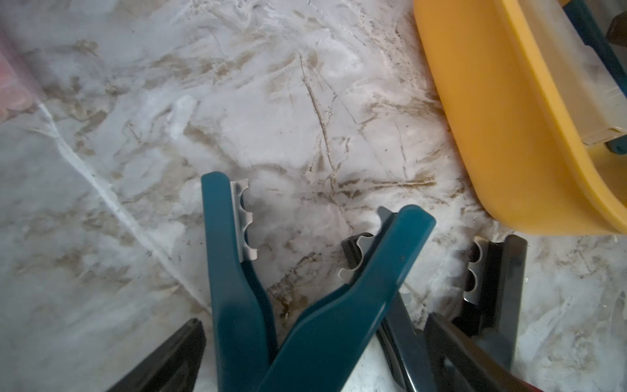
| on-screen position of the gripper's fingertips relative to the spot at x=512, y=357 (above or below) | above |
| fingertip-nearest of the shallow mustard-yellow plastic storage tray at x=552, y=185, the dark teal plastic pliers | the dark teal plastic pliers |
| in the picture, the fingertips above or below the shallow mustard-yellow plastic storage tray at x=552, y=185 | below |
